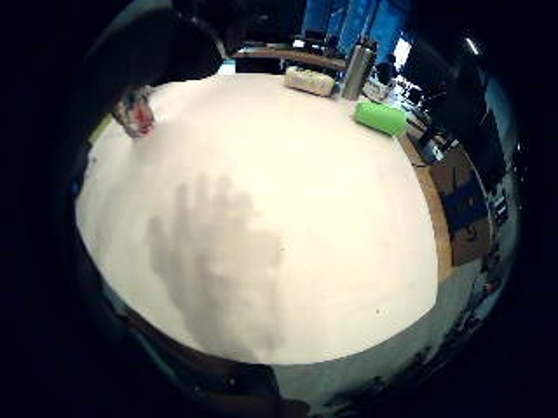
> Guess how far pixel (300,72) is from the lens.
27.3cm
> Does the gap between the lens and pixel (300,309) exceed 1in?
yes
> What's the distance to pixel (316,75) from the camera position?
27.1cm
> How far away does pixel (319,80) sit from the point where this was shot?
27.4cm
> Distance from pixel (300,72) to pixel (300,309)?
44.5cm
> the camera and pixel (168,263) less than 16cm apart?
yes
